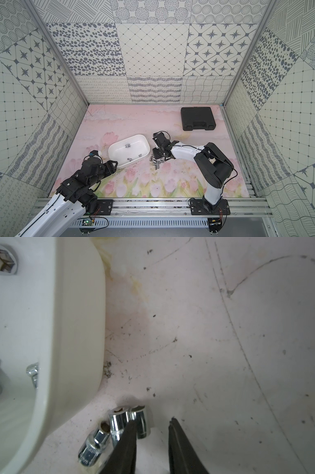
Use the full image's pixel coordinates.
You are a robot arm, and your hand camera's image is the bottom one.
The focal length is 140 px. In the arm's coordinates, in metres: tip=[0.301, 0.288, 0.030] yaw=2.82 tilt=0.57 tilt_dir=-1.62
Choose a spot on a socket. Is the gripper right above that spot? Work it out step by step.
Socket: at (140, 422)
Spot straight below the gripper: (155, 417)
Error right in the image ~ -0.009 m
Error up in the image ~ 0.000 m
Image right, in the arm's axes = (cos(yaw), sin(yaw)) = (cos(2.82), sin(2.82)) = (-0.949, 0.316)
Image up, in the arm's axes = (-sin(yaw), cos(yaw)) = (-0.316, -0.949)
Move = error right * image right + error up * image up = -0.009 * (-0.949, 0.316) + 0.000 * (-0.316, -0.949) = (0.009, -0.003) m
New position = tip + move = (0.301, 0.288) + (0.009, -0.003) = (0.310, 0.285) m
Length of the move = sqrt(0.009**2 + (-0.003)**2) = 0.009 m
Lined up (within 0.02 m)? 0.009 < 0.02, so yes
